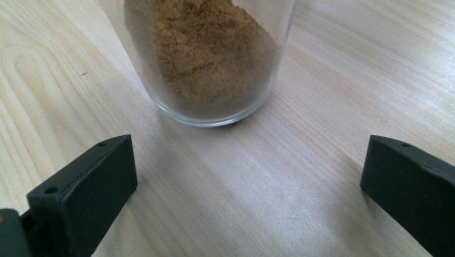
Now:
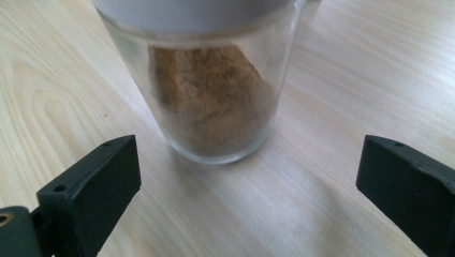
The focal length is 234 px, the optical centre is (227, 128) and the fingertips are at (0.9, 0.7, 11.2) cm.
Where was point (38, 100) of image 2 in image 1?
[7, 54]
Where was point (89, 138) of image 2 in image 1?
[65, 98]
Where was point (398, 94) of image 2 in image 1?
[414, 61]
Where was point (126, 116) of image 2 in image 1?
[107, 74]
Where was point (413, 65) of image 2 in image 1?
[433, 30]
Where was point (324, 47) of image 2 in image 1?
[334, 8]
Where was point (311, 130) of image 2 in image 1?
[316, 96]
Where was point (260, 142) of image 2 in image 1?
[257, 106]
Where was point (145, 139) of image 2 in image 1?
[128, 101]
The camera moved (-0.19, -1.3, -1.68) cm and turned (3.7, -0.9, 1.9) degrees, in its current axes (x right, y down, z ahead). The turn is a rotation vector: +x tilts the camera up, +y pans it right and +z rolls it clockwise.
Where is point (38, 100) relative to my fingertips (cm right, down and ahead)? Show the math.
Same point in image 1: (7, 54)
Lens distortion: small
Corrected for the turn = (7, 54) rotated by (-3.7, 0.9, -1.9) degrees = (15, 78)
Parallax in x = 15 - 38 = -23 px
Pixels from centre = 15 - 227 = -212 px
Depth = (focal length × move right - pixels from centre × move ahead) / parallax = (234 × (-0.19) - (-212) × (-1.68)) / (-23) = (-44.46 - 356.16) / (-23) = -400.62 / (-23) = 17.4 cm
Right of the camera = (x - centre x) × depth / focal length = (38 - 227) × 17.4 / 234 = -14.1 cm
Down from the camera = (y - centre y) × depth / focal length = (100 - 128) × 17.4 / 234 = -2.1 cm
From the fingertips = (right, down, depth) - fingertips = (-14.1, -2.1, 17.4) - (0.9, 0.7, 11.2) = (-15.0, -2.8, 6.2) cm
Between the fingers? no
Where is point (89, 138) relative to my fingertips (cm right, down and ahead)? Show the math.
Same point in image 1: (65, 98)
Lens distortion: small
Corrected for the turn = (65, 98) rotated by (-3.7, 0.9, -1.9) degrees = (71, 119)
Parallax in y = 119 - 138 = -19 px
Pixels from centre = 119 - 128 = -9 px
Depth = (focal length × move down - pixels from centre × move ahead) / parallax = (234 × (-1.3) - (-9) × (-1.68)) / (-19) = (-304.2 - 15.12) / (-19) = -319.32 / (-19) = 16.8 cm
Right of the camera = (x - centre x) × depth / focal length = (89 - 227) × 16.8 / 234 = -9.9 cm
Down from the camera = (y - centre y) × depth / focal length = (138 - 128) × 16.8 / 234 = 0.7 cm
From the fingertips = (right, down, depth) - fingertips = (-9.9, 0.7, 16.8) - (0.9, 0.7, 11.2) = (-10.8, 0.0, 5.6) cm
Between the fingers? no
